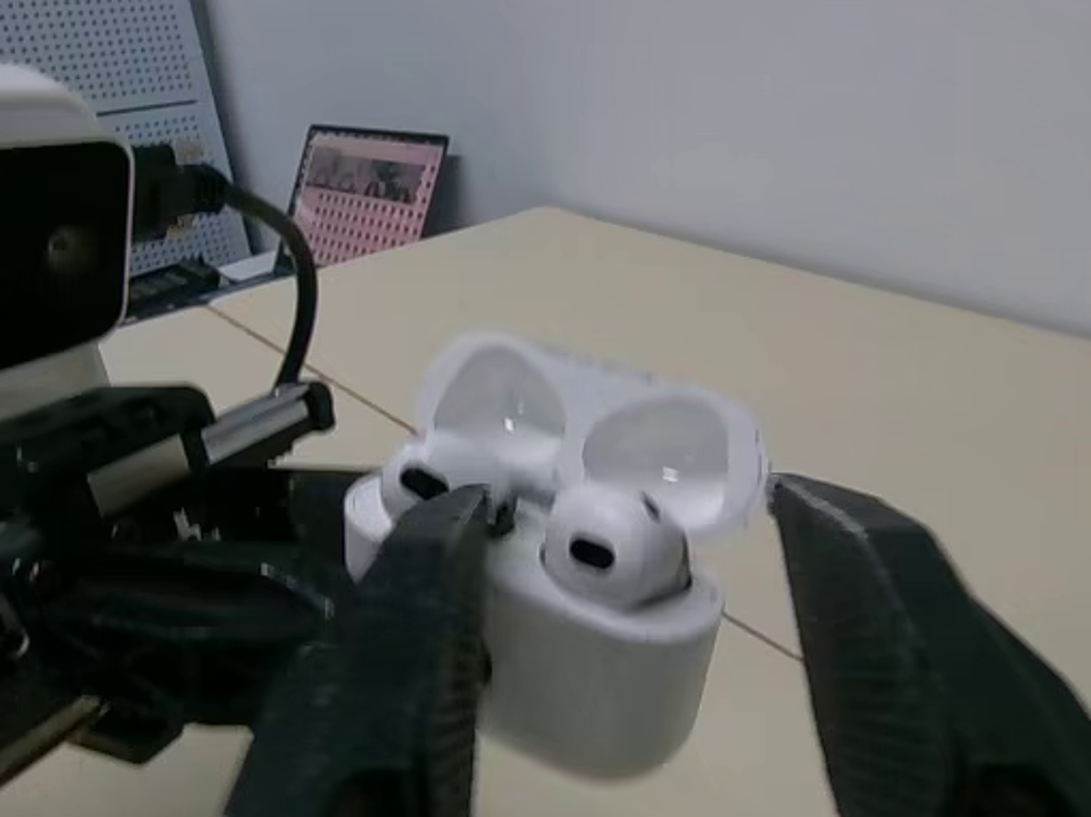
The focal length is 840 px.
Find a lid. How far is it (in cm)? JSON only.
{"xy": [572, 420], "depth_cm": 11.5}
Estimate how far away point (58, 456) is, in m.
0.128
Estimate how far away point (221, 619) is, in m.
0.113
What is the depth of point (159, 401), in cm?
14.6
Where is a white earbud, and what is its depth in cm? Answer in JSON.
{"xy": [439, 463], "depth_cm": 11.5}
